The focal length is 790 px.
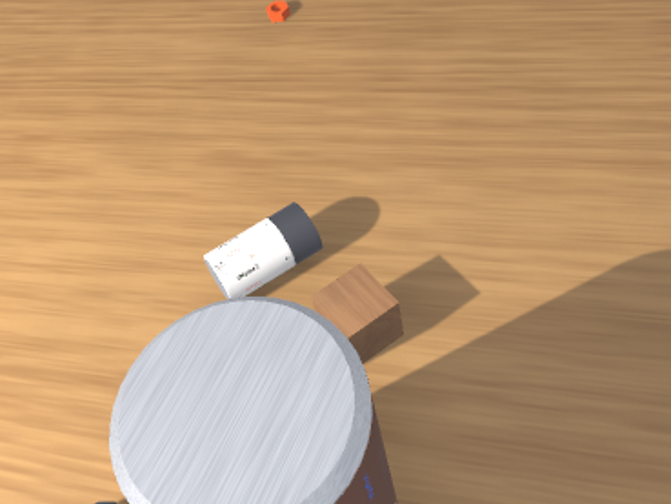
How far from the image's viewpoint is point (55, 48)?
1.675 ft

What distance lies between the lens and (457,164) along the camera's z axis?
40.0 cm

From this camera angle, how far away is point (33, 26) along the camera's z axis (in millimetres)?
530

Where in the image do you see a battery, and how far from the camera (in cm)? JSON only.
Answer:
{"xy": [264, 252], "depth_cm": 35.5}

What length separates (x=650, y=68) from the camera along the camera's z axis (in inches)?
16.51

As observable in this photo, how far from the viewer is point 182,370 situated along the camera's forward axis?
224 mm

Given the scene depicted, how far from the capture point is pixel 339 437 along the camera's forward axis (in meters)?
0.207

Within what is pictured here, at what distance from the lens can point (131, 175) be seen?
16.87 inches

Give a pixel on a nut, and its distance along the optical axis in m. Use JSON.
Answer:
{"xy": [279, 11], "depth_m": 0.485}

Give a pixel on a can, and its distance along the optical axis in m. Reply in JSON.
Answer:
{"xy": [257, 446], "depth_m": 0.208}

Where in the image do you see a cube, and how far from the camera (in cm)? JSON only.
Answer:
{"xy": [360, 312], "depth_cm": 32.6}
